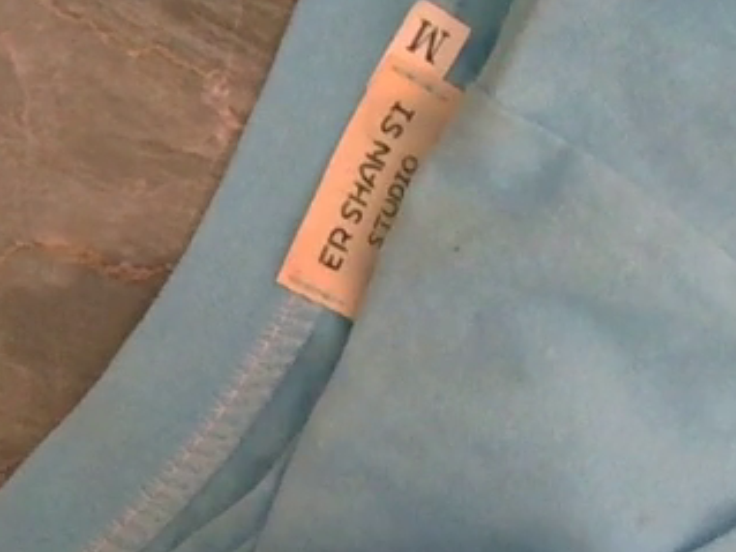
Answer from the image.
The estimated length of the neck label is 5.2 cm.
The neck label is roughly 1.2 cm across.
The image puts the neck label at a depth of 14.3 cm.
